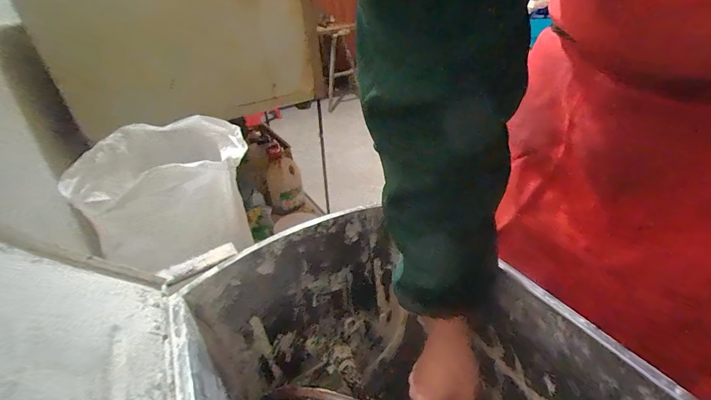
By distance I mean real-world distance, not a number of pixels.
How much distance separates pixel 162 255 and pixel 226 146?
0.306m

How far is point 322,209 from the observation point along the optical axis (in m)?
1.517

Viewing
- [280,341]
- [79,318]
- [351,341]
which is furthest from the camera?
[351,341]

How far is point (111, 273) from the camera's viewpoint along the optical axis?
0.326m

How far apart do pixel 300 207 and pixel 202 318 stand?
1055 mm

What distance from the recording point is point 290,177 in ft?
4.704

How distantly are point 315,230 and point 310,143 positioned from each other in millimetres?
1143

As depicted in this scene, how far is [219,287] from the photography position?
0.385 meters

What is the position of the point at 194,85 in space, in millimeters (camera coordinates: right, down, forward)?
(-439, -312, 894)

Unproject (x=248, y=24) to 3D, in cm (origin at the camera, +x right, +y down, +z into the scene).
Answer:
(-29.9, -48.7, 91.2)

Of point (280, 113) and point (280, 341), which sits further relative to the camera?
point (280, 113)

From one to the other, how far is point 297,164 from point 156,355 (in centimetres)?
123.0

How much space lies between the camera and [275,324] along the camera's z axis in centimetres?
45.4

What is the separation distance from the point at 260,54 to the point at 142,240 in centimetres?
70.3

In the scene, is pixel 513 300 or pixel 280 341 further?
pixel 280 341

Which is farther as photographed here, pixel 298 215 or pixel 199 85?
pixel 298 215

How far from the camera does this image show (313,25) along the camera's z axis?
1010 millimetres

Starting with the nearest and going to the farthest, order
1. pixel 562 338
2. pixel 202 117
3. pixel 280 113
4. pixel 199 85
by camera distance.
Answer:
pixel 562 338, pixel 202 117, pixel 199 85, pixel 280 113

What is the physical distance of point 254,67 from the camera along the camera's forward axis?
1.016 metres

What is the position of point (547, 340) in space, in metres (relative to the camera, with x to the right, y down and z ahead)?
(0.189, 0.138, 0.323)

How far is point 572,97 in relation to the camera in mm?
340

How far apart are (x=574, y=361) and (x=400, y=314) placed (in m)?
0.315

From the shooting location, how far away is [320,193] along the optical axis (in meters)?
1.529
